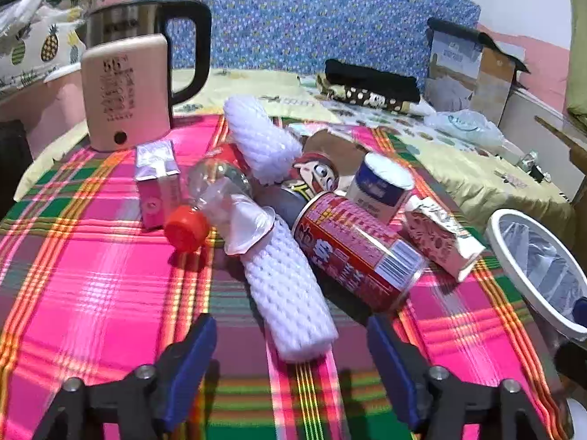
- Please work out how wide the red can at pixel <359, 251> is. A rough figure will do. Don't use digits.
- forty-seven millimetres
- Could you tell me how far apart the kettle at pixel <126, 63> and the crushed paper carton at pixel <433, 229> really are? A rough figure will do. Don't use digits.
- three hundred ninety-one millimetres
